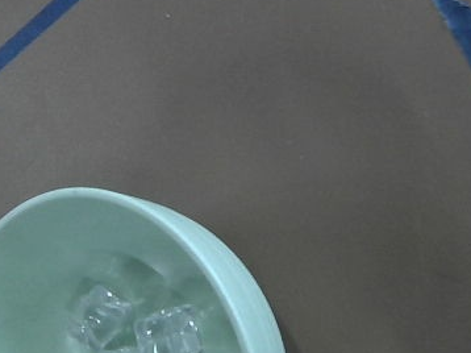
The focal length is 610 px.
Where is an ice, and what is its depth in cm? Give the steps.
Location: (166, 333)
Opposite edges: (137, 346), (198, 331)
Span in pixels = √((198 − 137)² + (346 − 331)²) = 63 px
Actual span ≈ 2.6 cm
Distance from the camera = focal length × actual span ÷ span in pixels = 610 × 2.6 ÷ 63 = 25.2 cm
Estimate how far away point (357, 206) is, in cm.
21.5
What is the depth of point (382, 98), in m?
0.212
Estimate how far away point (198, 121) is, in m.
0.246
